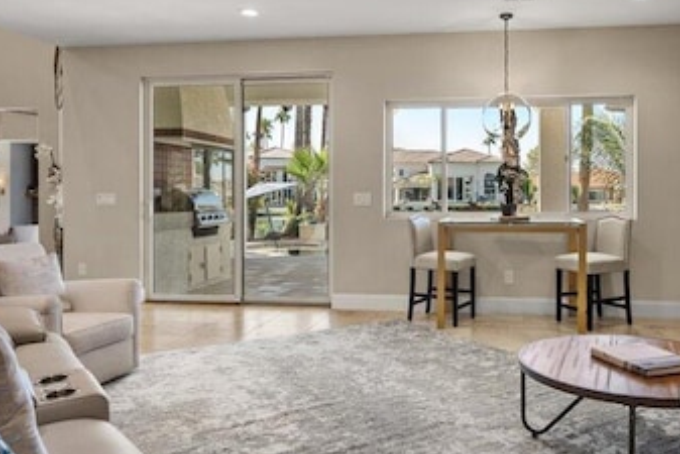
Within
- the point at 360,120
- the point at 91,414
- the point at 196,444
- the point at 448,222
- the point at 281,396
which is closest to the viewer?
the point at 91,414

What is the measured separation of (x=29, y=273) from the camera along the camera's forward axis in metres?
3.71

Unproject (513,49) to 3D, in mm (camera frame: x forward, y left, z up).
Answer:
(5560, -1640, 1667)

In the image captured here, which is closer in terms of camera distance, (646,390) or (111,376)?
(646,390)

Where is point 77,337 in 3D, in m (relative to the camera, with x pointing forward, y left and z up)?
(3.49, 1.38, -0.59)

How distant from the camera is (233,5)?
5025mm

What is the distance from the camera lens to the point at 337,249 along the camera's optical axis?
6.07m

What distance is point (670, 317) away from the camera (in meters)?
5.21

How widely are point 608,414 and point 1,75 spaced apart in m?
8.57

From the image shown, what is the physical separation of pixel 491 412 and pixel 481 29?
377 centimetres

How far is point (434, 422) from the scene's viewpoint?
118 inches

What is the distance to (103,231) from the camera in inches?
260

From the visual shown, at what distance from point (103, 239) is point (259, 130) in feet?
6.31

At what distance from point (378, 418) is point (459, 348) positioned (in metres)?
1.44

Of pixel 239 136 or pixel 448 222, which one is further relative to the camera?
pixel 239 136

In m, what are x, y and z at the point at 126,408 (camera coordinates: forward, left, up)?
(3.35, 1.08, -0.93)

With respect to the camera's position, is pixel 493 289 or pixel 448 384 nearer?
pixel 448 384

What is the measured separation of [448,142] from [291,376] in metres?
3.01

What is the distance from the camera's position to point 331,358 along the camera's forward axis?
4209 mm

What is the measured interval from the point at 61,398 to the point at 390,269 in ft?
13.5

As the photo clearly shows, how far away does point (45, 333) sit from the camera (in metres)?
3.04

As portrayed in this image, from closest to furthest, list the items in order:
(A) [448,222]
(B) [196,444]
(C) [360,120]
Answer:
(B) [196,444], (A) [448,222], (C) [360,120]

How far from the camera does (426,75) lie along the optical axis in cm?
578
